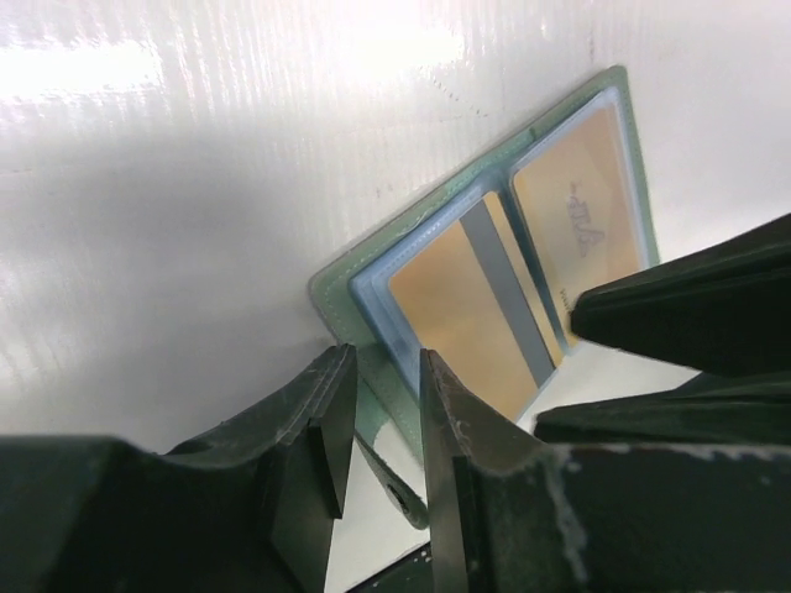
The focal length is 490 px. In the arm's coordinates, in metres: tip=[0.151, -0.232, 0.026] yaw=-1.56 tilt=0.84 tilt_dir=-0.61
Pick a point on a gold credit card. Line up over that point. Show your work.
Gold credit card: at (465, 293)
Spot straight below the gripper: (363, 341)
Error right in the picture ≈ 0.037 m
Error up in the picture ≈ 0.013 m
Picture right, in the arm's axes = (cos(yaw), sin(yaw)) = (cos(-1.56), sin(-1.56)) = (0.011, -1.000)
Picture up, in the arm's axes = (-sin(yaw), cos(yaw)) = (1.000, 0.011)
Move = error right × picture right + error up × picture up = 0.037 × (0.011, -1.000) + 0.013 × (1.000, 0.011) = (0.013, -0.037) m
New position = tip + move = (0.151, -0.232) + (0.013, -0.037) = (0.164, -0.269) m
Length of the move = √(0.013² + (-0.037)²) = 0.039 m
Lined up before the move (within 0.02 m)? 0.039 ≥ 0.02, so no
